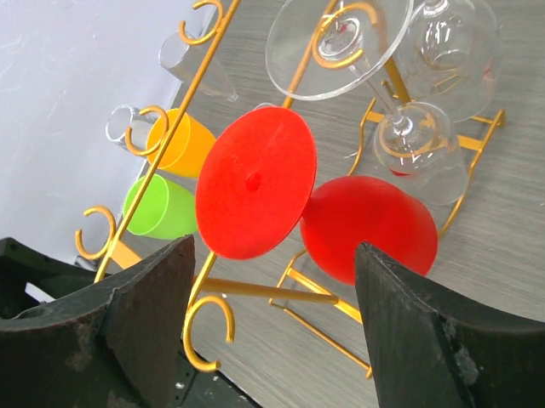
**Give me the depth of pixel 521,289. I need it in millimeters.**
389 mm

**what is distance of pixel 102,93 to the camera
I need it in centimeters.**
72.5 cm

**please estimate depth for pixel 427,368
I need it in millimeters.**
75 mm

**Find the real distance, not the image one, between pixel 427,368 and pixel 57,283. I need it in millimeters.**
381 mm

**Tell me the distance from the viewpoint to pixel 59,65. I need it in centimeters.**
65.3 cm

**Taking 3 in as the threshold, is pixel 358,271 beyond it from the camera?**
yes

